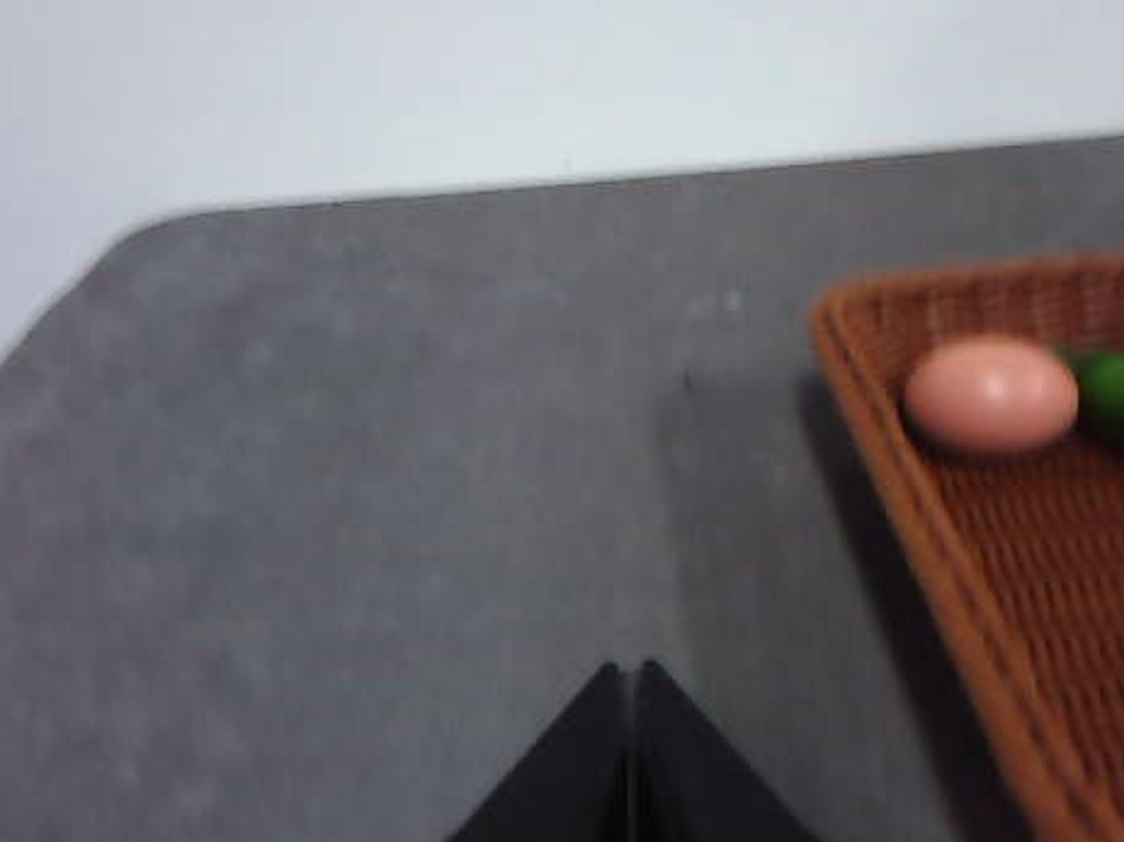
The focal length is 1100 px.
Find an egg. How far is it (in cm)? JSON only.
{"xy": [989, 396], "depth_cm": 38.9}
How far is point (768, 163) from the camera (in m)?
0.74
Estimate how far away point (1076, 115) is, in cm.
74.2
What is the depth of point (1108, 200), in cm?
63.9
